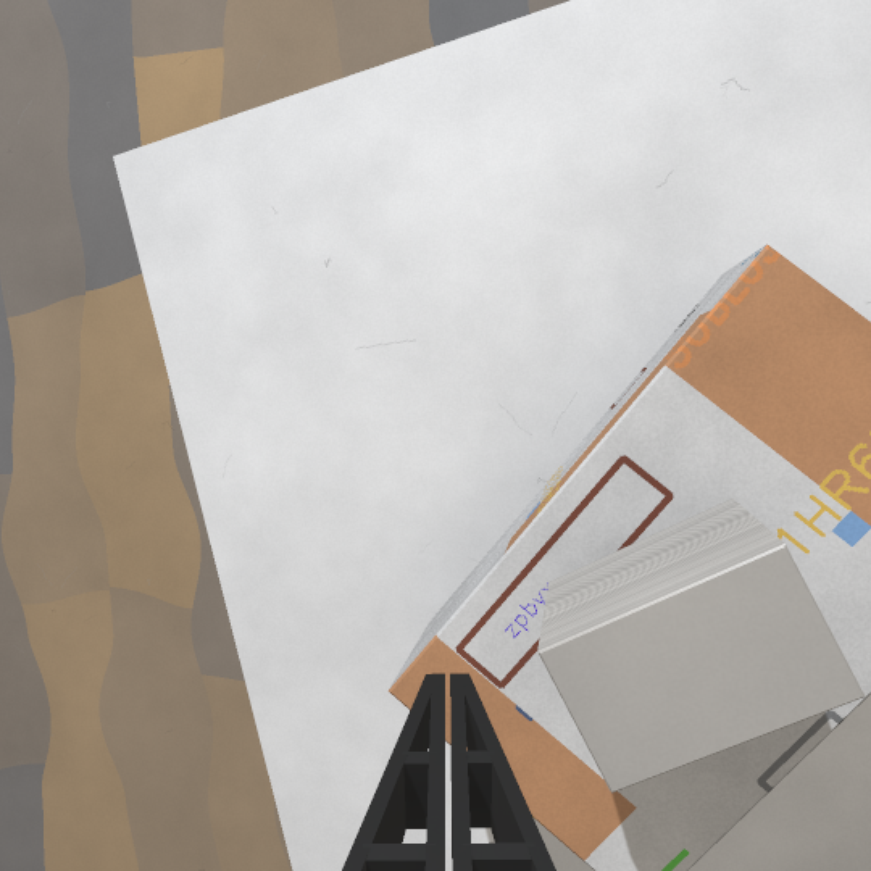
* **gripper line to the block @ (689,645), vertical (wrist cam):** Up 1 cm.
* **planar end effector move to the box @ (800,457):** Right 9 cm / up 3 cm.
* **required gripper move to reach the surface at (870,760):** Right 14 cm / down 8 cm / forward 7 cm.
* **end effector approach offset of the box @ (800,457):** 5 cm.
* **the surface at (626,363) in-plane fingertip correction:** Right 6 cm / up 4 cm.
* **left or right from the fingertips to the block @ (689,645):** Right.
